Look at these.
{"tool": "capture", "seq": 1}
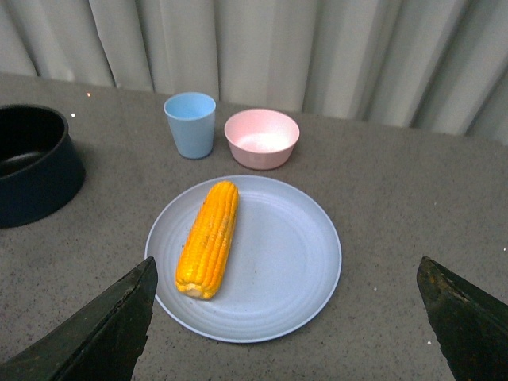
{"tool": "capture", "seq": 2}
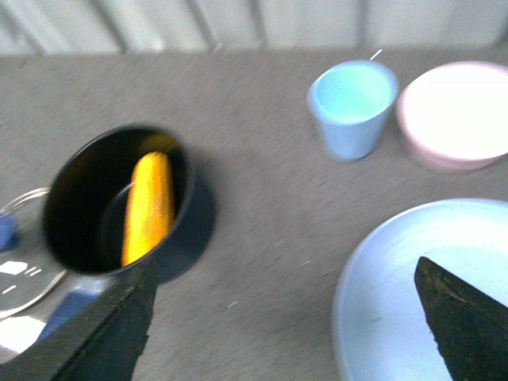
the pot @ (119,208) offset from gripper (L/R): 18.3 cm left
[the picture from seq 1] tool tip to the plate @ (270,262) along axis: 21.3 cm
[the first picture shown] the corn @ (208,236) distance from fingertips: 25.4 cm
